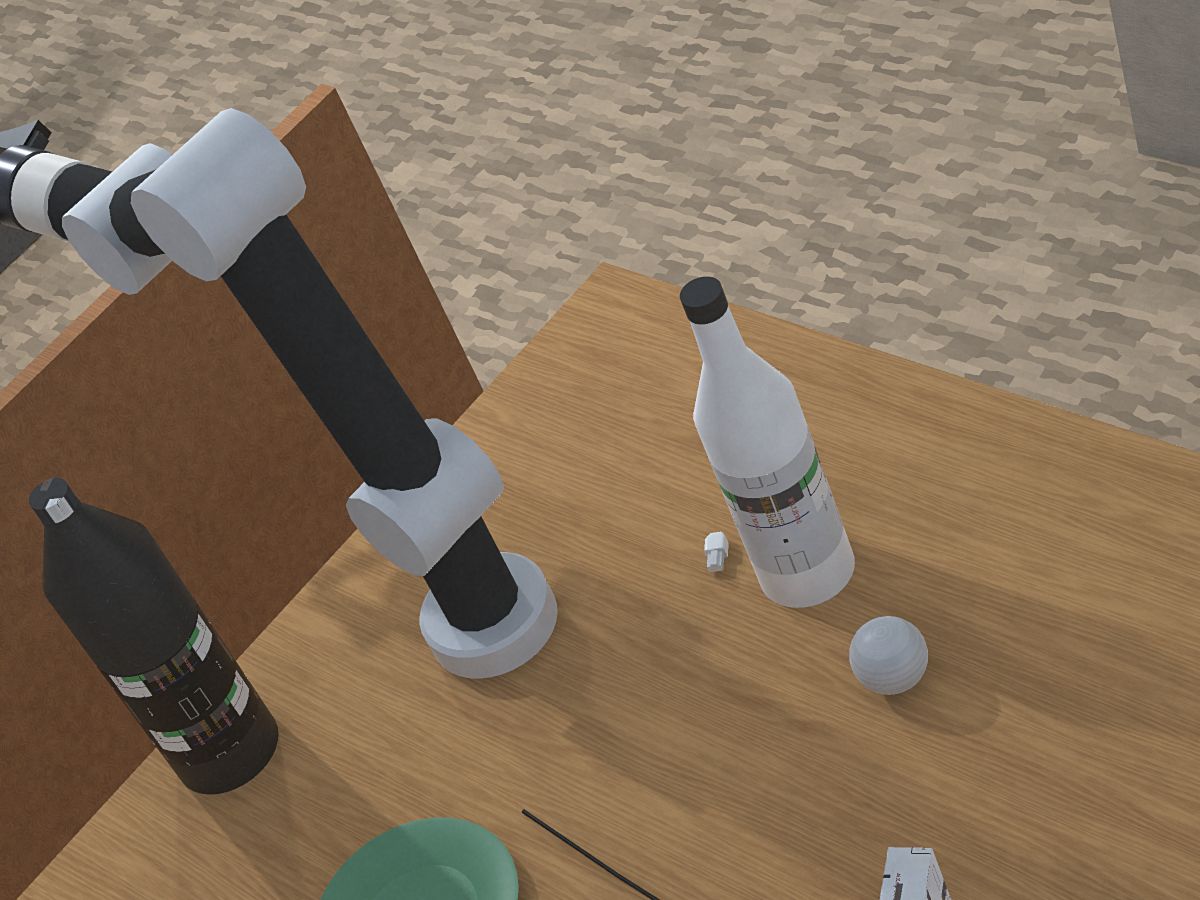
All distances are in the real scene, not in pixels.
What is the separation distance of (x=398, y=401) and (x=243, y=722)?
11.89 inches

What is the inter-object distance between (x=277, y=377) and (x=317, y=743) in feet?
1.835

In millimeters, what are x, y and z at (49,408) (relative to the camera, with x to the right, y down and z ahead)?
(-495, -37, 2122)

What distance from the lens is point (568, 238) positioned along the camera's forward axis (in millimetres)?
3277

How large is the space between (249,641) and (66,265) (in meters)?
1.380

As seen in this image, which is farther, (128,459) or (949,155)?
(949,155)

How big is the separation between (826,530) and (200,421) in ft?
2.465

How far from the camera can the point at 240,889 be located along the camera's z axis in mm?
1783

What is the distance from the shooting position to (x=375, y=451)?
171.3 cm

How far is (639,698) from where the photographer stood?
1790 mm

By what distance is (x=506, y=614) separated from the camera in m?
1.842

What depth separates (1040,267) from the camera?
9.672ft

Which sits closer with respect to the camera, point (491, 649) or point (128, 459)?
point (491, 649)

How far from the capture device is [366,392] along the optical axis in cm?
169.0

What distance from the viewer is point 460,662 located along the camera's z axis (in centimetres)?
183.9

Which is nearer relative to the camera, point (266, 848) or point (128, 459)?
point (266, 848)

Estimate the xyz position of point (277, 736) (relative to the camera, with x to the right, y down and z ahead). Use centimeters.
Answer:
(-25.7, 22.8, 187.7)
